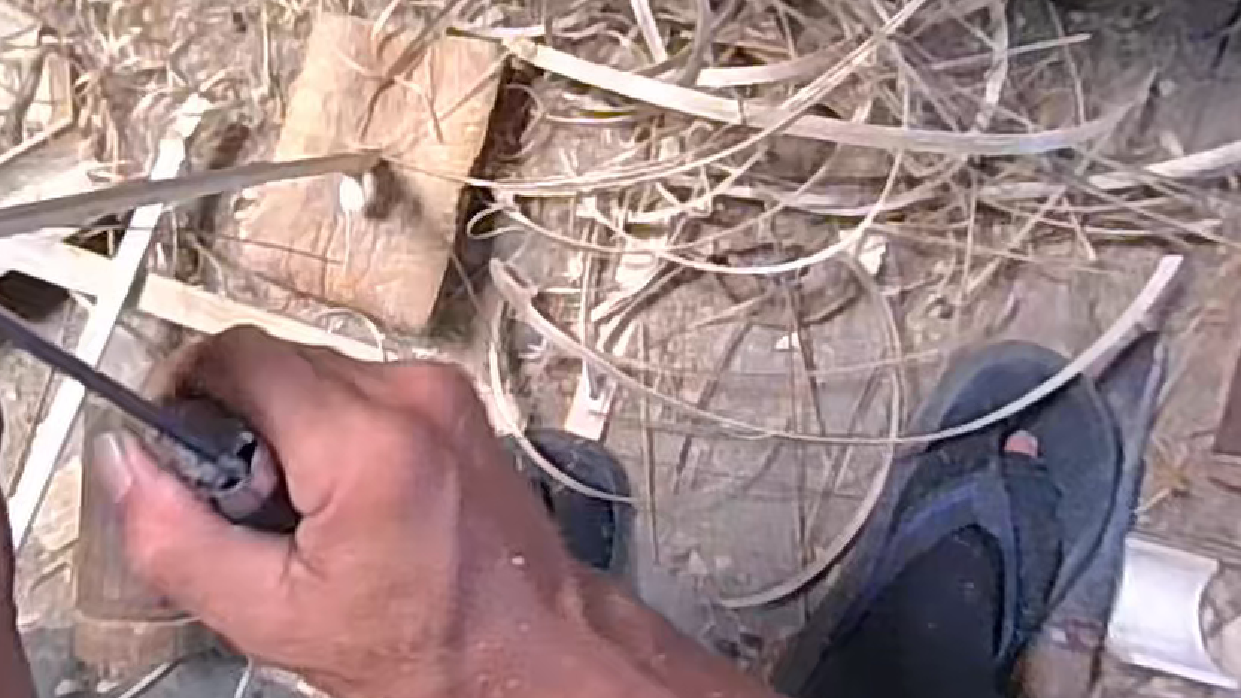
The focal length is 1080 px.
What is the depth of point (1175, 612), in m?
0.606
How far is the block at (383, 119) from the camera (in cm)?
62.6
